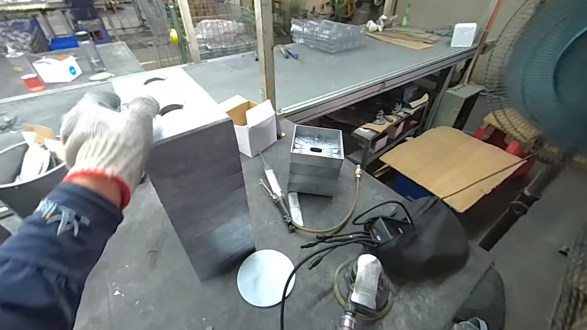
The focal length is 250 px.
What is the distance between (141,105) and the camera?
295 mm

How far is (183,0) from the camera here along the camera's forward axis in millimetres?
1333

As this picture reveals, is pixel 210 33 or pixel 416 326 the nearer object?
pixel 416 326

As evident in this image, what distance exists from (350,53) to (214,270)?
1.70 metres

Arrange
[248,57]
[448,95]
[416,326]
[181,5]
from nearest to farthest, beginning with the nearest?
[416,326] < [181,5] < [248,57] < [448,95]

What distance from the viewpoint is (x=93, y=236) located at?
23.6 centimetres

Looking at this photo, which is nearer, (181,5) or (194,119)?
(194,119)

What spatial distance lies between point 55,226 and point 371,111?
168.4cm

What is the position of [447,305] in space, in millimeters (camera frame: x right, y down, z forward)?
(291, 266, 474)

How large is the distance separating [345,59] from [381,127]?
548 millimetres

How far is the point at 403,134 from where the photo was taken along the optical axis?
1.86 meters

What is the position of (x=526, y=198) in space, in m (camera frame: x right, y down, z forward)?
(0.848, 0.122, 0.913)

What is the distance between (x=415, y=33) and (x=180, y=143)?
251.8 cm

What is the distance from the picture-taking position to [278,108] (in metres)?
1.05

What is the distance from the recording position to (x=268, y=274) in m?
0.52

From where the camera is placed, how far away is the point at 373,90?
1.35m

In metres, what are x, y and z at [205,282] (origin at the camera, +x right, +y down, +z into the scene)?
(-0.178, 0.239, 0.509)

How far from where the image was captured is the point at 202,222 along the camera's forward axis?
434mm

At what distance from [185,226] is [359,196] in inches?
17.97

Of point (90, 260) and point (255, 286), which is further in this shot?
point (255, 286)

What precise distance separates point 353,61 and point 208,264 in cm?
153.3

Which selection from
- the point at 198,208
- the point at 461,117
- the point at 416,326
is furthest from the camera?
the point at 461,117

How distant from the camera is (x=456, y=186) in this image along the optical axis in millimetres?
1342
